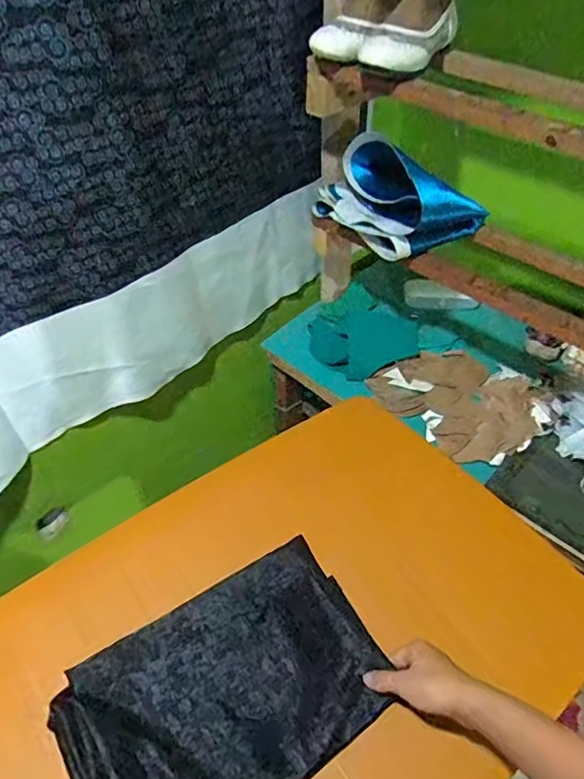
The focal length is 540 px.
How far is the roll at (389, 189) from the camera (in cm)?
89.8
